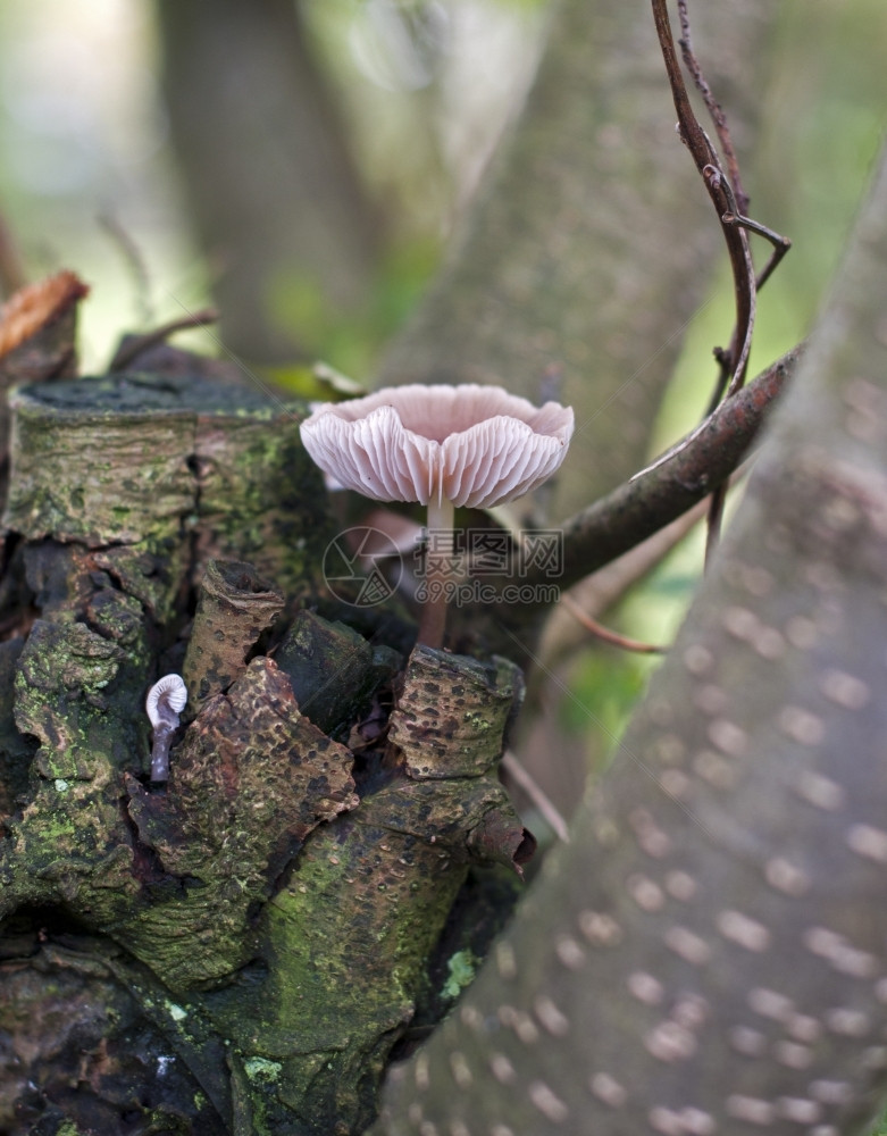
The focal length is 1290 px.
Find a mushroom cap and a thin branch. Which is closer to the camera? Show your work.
Mushroom cap: pixel (438, 443), depth: about 20.6 cm
Thin branch: pixel (668, 481), depth: about 18.4 cm
Comparison: 18.4 < 20.6
Answer: thin branch
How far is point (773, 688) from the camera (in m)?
0.128
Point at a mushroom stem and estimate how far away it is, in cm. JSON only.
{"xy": [437, 571], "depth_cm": 20.0}
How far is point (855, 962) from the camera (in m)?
0.127
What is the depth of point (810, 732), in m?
0.126
